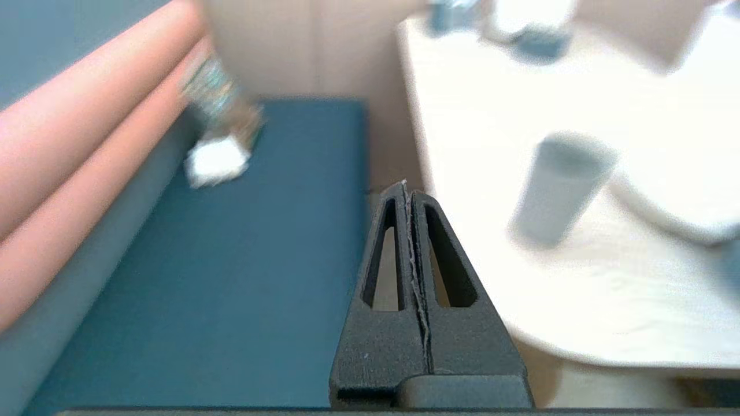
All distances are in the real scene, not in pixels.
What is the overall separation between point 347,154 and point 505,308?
0.86 m

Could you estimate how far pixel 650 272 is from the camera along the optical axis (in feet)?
1.46

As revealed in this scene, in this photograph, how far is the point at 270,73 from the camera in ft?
4.80

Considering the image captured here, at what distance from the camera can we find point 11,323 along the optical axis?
554mm

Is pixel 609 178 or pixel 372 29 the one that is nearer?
pixel 609 178

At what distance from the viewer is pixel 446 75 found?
2.827 feet

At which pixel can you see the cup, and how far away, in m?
(559,186), 0.396 m

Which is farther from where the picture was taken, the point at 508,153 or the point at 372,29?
the point at 372,29

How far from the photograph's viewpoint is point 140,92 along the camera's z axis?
84.0 cm

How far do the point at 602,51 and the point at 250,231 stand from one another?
3.493ft

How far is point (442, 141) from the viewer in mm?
650

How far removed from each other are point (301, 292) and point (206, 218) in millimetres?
354

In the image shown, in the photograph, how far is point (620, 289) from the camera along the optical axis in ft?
1.40

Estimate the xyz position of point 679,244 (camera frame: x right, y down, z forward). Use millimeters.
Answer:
(396, 41, 479)

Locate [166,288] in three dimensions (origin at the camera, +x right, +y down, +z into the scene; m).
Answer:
(-0.440, 0.163, 0.800)

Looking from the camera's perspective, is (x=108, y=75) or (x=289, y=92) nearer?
(x=108, y=75)

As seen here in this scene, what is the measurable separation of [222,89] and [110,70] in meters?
0.38

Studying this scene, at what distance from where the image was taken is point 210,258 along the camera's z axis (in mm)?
862
